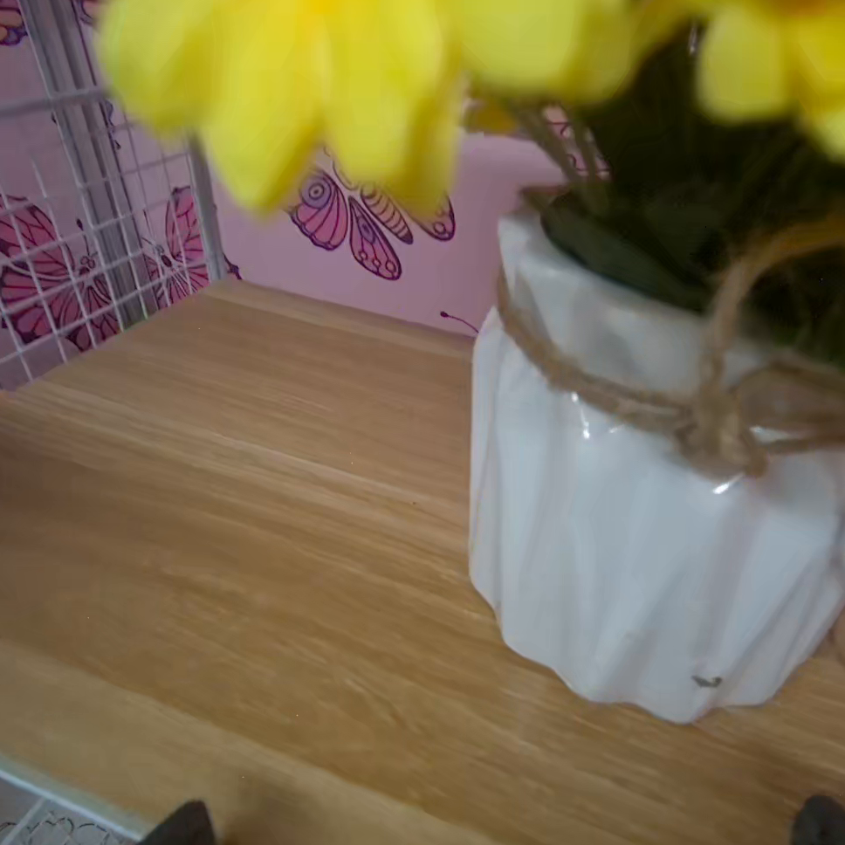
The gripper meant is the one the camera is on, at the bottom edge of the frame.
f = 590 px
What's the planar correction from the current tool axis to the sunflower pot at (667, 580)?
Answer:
right: 27 mm, up: 31 mm
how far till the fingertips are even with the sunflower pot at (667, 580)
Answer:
22 mm
